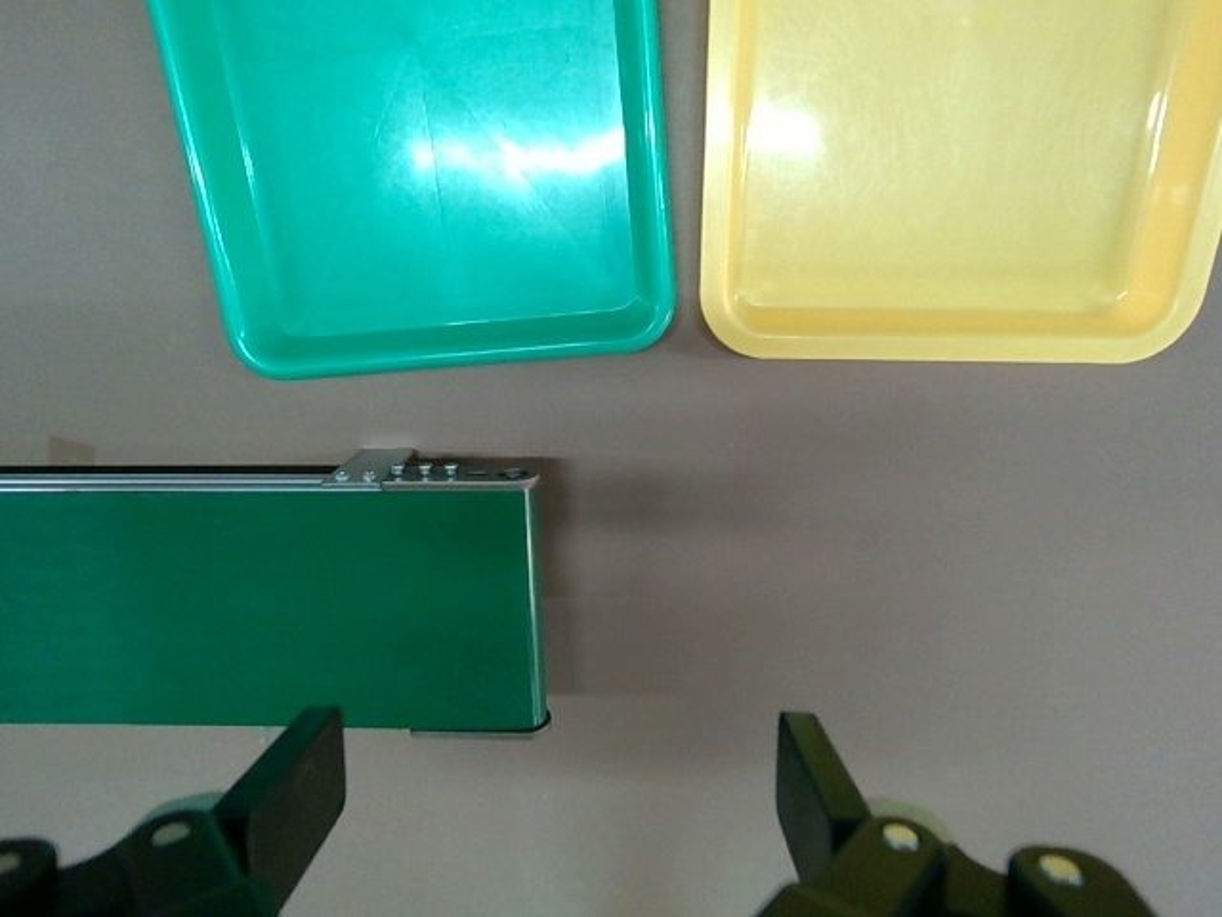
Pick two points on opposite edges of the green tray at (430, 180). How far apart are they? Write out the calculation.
Actual size ~ 25.0 cm
Edges: (196, 191), (662, 160)
Size in pixels = sqrt((662 - 196)**2 + (191 - 160)**2) = 467 px
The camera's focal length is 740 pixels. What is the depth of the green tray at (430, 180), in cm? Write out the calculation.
Distance = focal length * actual size / size in pixels = 740 * 25.0 / 467 = 39.6 cm
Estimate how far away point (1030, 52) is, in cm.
37.6
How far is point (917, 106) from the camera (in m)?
0.386
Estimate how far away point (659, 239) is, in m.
0.396
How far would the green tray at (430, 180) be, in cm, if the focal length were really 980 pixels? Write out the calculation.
Distance = focal length * actual size / size in pixels = 980 * 25.0 / 467 = 52.5 cm
